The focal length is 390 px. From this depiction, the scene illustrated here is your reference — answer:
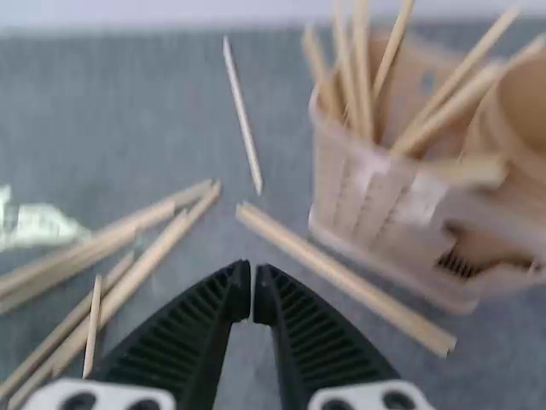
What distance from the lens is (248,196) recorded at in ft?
1.119

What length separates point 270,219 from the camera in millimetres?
328

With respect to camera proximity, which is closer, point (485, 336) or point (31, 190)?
point (485, 336)

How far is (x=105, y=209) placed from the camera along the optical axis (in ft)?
1.140

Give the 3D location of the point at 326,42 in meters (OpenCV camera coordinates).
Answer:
(0.060, -0.166, 0.406)

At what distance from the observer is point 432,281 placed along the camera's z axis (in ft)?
0.898

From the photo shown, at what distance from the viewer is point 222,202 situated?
341 mm

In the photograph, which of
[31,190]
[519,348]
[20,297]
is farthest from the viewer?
[31,190]

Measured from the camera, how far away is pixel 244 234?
327 millimetres

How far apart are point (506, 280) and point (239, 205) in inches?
7.98

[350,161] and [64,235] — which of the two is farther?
[64,235]

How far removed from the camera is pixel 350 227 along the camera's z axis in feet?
0.907

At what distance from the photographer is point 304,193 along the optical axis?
0.338 meters

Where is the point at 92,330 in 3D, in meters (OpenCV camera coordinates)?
(-0.138, 0.101, 0.304)

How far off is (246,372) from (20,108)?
0.351 m

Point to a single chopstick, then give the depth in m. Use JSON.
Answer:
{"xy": [241, 111], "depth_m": 0.377}

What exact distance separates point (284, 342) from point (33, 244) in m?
0.324

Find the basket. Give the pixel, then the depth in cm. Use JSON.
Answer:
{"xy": [383, 200], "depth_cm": 21.6}

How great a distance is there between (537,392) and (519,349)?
0.029 metres
